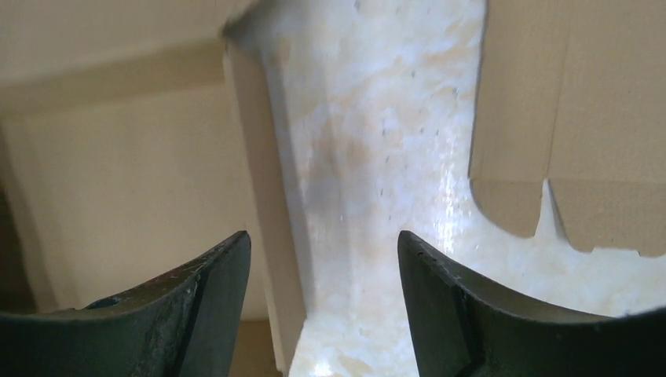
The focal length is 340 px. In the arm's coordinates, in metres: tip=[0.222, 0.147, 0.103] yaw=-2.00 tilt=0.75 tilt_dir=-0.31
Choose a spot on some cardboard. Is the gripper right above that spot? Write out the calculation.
Cardboard: at (569, 123)
Where the gripper would land: (340, 203)
Offset right in the image ≈ 0.147 m
Offset up in the image ≈ 0.056 m
Image right, in the arm's axes = (cos(yaw), sin(yaw)) = (cos(-2.00), sin(-2.00)) = (-0.416, -0.909)
Image up, in the arm's axes = (-sin(yaw), cos(yaw)) = (0.909, -0.416)
Move = offset right · image right + offset up · image up = 0.147 · (-0.416, -0.909) + 0.056 · (0.909, -0.416) = (-0.010, -0.157) m
Target = tip + move = (0.222, 0.147) + (-0.010, -0.157) = (0.212, -0.010) m
Length of the move = √((-0.010)² + (-0.157)²) = 0.157 m
Lined up (within 0.02 m)? 0.157 ≥ 0.02, so no
